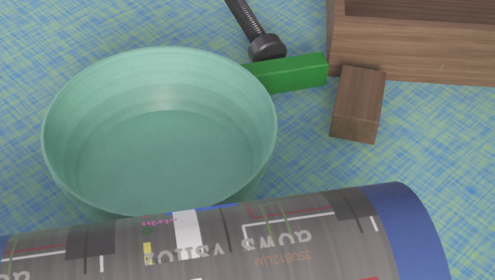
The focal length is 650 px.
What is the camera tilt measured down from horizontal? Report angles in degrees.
Around 48 degrees.
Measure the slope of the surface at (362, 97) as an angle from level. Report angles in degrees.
Around 0 degrees.
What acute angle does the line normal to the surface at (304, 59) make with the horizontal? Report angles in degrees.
Around 90 degrees.
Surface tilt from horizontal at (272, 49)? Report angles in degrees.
Around 90 degrees.
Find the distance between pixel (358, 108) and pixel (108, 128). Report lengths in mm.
Around 115 millimetres.
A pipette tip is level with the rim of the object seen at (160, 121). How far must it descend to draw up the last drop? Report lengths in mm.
Around 29 millimetres.
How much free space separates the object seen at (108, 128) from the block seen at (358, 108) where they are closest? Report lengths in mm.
Around 35 millimetres.
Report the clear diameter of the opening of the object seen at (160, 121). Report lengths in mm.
Around 92 millimetres.
